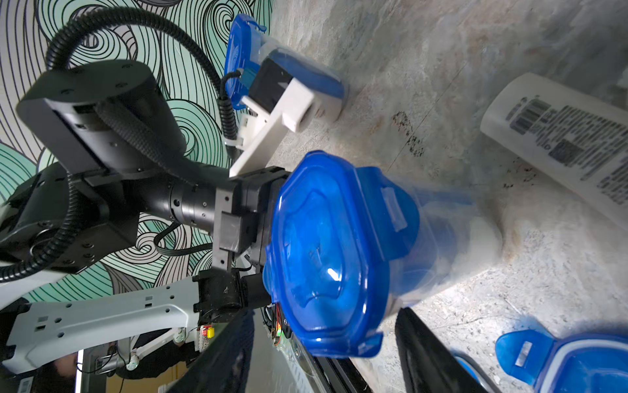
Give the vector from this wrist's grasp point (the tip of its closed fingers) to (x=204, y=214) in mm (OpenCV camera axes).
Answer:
(-96, -35, 88)

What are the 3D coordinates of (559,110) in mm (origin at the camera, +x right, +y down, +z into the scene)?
(137, -44, 125)

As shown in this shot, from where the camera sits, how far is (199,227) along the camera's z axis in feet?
0.64

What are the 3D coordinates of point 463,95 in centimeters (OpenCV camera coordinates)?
(12.2, -7.8, 18.8)

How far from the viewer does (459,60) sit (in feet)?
0.63

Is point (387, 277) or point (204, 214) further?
point (204, 214)

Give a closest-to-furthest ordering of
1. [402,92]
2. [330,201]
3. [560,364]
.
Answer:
[330,201] → [560,364] → [402,92]

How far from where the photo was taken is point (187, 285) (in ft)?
1.23

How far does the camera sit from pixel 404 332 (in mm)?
82

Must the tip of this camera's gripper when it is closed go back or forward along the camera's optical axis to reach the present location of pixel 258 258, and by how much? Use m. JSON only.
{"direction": "forward", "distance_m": 0.081}

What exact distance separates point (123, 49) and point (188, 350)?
1.34 metres

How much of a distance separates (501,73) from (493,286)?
0.15 meters

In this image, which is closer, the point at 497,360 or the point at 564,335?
the point at 564,335

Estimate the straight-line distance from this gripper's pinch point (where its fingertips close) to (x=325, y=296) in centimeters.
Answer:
0.9

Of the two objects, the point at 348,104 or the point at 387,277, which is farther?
the point at 348,104

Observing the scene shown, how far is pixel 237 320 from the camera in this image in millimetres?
91

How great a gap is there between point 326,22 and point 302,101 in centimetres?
28.9

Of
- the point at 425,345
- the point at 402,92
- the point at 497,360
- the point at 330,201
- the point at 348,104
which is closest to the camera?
the point at 425,345

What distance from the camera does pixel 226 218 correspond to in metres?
0.16

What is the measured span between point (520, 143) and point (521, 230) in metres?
0.06

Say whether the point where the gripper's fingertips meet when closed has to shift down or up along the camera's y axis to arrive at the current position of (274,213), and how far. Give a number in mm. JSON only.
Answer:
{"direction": "up", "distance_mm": 40}

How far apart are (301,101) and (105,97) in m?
0.12

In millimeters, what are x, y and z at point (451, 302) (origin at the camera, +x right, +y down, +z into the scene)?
(113, 86, 188)

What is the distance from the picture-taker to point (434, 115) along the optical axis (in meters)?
0.21

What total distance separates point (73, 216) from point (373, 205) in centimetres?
21.5

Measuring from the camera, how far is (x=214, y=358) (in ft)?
0.24

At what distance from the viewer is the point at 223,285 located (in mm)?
405
